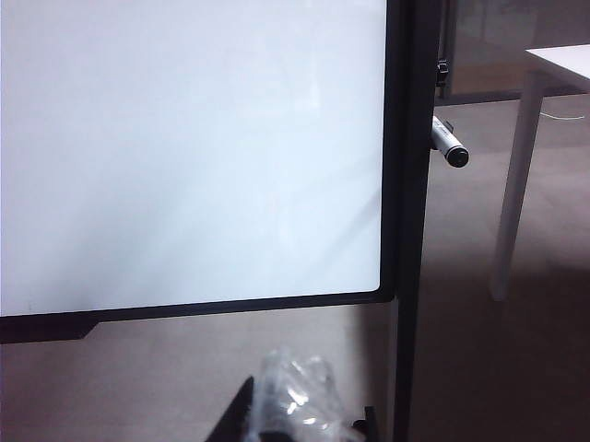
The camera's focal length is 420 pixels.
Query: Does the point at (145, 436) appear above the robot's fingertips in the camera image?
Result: no
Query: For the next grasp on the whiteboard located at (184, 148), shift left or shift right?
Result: left
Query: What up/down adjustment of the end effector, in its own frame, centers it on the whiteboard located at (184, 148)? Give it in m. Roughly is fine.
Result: down: 0.06
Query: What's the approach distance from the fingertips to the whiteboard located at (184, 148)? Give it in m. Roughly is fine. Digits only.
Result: 0.28
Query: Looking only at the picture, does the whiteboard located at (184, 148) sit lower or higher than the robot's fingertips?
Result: higher
